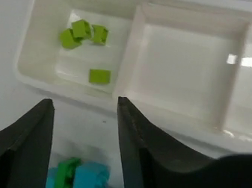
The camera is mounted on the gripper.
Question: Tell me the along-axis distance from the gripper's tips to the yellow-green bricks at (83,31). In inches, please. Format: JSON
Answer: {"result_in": 5.0}

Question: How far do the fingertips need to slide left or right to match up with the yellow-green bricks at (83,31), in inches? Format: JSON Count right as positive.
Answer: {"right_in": -0.2}

